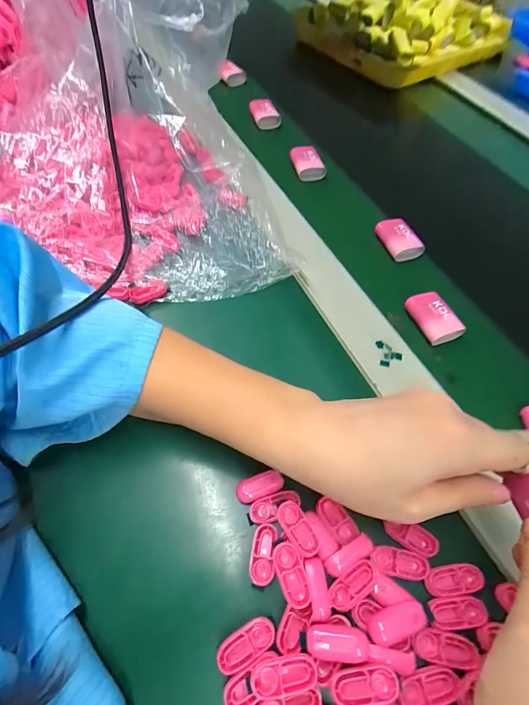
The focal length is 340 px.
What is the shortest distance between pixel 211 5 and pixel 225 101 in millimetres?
191

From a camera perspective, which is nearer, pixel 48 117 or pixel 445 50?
pixel 48 117

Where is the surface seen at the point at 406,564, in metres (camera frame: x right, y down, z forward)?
(0.088, 0.133, 0.205)

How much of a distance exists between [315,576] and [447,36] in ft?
2.93

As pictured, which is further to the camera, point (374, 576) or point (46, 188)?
point (46, 188)

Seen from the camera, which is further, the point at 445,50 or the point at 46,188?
the point at 445,50

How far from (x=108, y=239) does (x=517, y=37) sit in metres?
0.81

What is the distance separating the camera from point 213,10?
40.0cm

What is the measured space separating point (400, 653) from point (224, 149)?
1.398 feet

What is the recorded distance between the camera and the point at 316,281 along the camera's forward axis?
0.36 meters

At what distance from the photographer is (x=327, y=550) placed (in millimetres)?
206

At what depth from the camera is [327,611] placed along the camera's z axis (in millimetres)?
190

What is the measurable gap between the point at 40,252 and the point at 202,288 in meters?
0.13

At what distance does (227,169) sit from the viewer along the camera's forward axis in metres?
0.35

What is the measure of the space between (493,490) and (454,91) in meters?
0.67

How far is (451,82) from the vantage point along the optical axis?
0.58 meters

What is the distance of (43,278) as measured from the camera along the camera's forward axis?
0.744 feet

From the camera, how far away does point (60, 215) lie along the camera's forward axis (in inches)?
12.91

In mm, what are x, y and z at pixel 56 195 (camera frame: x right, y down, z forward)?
(-199, -148, 341)

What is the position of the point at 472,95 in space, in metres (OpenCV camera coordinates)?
(0.335, -0.411, 0.582)

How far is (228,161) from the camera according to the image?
35.0 centimetres

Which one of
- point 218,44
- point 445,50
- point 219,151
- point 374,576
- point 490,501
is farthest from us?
point 445,50

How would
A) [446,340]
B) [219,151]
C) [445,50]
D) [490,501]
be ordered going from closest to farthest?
[490,501]
[446,340]
[219,151]
[445,50]
